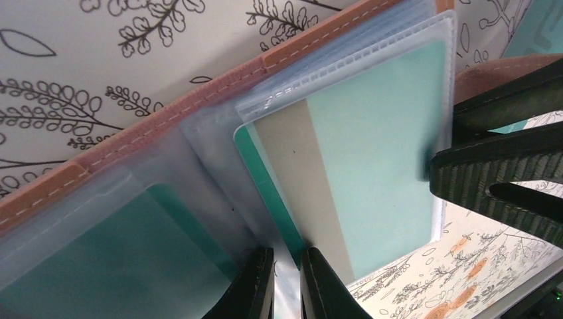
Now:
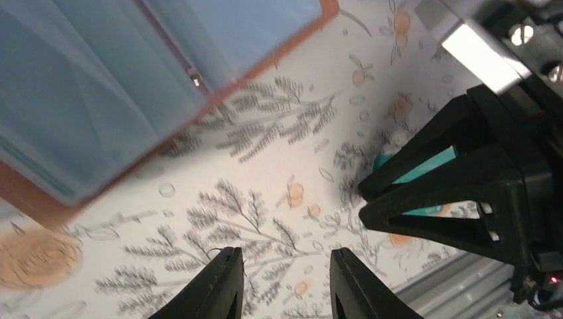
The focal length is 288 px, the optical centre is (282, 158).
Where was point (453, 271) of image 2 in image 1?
out of view
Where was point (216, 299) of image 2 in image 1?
on the gripper
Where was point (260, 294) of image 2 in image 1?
out of view
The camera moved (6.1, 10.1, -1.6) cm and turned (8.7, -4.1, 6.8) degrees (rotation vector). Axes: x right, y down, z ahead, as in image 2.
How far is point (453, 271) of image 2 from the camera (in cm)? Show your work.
In image 1: out of view, so can't triangulate
Estimated depth ≈ 27.3 cm
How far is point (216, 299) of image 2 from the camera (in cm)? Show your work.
In image 1: it moves with the camera, so can't triangulate
Estimated depth ≈ 6.6 cm
